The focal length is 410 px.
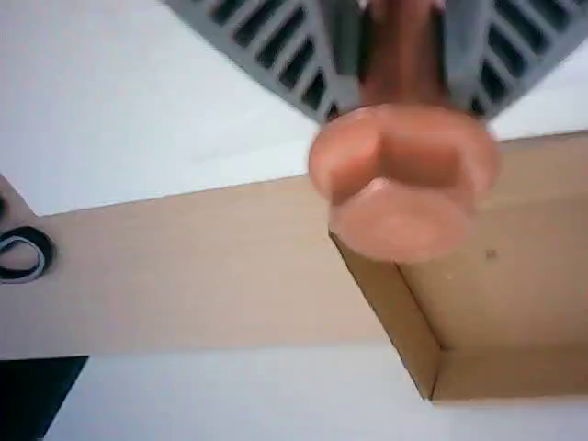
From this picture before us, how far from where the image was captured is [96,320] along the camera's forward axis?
0.382 metres

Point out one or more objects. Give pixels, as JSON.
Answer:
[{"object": "copper bolt", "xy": [405, 184]}]
